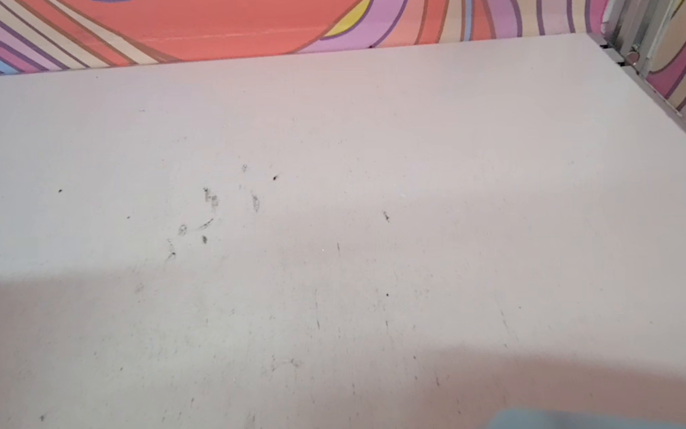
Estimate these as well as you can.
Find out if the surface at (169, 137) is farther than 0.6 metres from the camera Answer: No.
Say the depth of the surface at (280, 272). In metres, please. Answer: Approximately 0.228 metres.
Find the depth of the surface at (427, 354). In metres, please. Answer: Approximately 0.194 metres.
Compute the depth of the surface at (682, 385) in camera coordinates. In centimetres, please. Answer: Approximately 17.8 centimetres.
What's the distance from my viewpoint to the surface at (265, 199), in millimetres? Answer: Approximately 264 millimetres.
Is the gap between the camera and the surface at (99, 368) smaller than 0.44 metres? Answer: Yes.
